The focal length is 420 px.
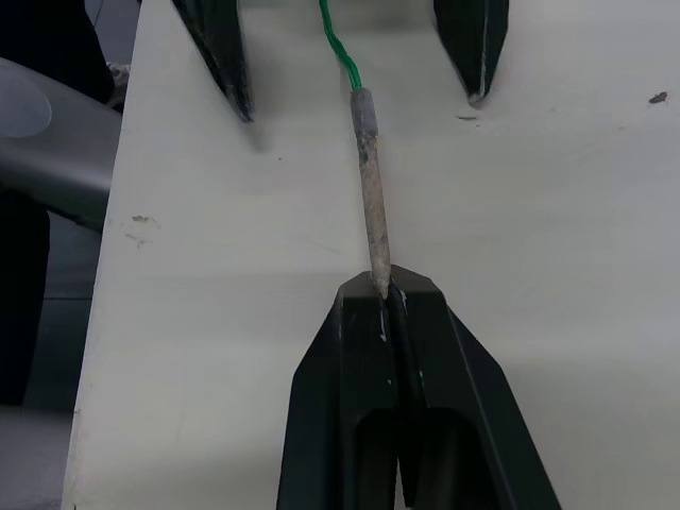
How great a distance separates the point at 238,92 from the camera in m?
0.110

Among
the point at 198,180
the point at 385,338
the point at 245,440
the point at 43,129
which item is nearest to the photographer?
the point at 385,338

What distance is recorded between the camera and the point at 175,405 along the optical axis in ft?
0.300

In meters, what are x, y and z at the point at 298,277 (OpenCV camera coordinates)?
(-0.011, 0.007, 0.104)

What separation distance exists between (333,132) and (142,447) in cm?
9.2

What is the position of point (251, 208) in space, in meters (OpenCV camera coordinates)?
(-0.024, -0.011, 0.111)

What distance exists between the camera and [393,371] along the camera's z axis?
0.062 metres

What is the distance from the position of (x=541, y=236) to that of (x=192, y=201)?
0.093m

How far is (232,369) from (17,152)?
0.926 feet

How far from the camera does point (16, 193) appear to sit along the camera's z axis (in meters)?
0.310

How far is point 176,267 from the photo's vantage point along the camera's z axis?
0.341 feet

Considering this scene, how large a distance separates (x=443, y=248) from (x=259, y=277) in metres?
0.047

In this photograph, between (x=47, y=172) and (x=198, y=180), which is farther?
(x=47, y=172)

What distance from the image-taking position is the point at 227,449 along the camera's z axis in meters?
0.089

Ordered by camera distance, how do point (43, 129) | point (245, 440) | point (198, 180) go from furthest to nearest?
1. point (43, 129)
2. point (198, 180)
3. point (245, 440)

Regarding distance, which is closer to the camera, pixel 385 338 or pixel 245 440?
pixel 385 338

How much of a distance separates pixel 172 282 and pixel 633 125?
0.138 meters

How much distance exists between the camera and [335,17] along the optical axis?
0.136 m

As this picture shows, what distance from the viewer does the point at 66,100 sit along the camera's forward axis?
0.304m

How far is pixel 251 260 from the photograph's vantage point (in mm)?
105

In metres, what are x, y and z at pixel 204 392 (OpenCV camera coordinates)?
(-0.031, 0.032, 0.093)

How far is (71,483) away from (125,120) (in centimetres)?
9.3

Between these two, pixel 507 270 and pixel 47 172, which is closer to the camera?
pixel 507 270
